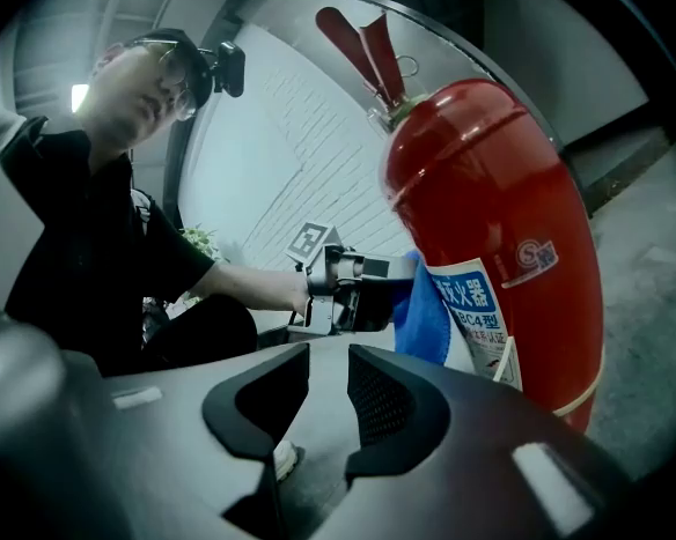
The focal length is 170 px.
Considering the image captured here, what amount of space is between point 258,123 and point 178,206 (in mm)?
2888

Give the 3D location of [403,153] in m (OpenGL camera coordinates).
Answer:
(0.034, 0.060, -0.077)

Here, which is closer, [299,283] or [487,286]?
[487,286]

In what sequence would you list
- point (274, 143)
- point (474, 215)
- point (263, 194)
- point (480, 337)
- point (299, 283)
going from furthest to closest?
point (263, 194) → point (274, 143) → point (299, 283) → point (480, 337) → point (474, 215)

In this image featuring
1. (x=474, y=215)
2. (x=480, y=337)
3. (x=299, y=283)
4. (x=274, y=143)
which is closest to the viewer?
(x=474, y=215)

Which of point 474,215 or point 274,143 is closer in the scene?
point 474,215

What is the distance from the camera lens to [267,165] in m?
1.063

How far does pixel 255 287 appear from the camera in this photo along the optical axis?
27.3cm

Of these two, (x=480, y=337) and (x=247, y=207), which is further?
(x=247, y=207)

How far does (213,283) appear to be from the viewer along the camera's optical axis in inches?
11.11

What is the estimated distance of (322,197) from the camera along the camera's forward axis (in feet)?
3.066

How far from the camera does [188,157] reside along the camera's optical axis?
1.807 meters

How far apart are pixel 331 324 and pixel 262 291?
0.438ft

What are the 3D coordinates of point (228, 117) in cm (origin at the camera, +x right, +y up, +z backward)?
(-100.7, 141.8, -112.1)

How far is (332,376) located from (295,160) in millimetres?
1172

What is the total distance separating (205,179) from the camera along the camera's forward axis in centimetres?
161.4

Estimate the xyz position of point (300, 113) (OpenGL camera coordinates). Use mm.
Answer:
(-216, 928, -808)

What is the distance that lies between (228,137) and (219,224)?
3.039 feet

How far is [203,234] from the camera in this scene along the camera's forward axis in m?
1.469

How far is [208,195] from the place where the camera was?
1650 mm

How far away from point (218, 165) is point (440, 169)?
209.7 centimetres

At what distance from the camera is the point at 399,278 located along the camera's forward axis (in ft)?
0.628

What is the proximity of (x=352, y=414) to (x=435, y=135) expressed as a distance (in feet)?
1.868
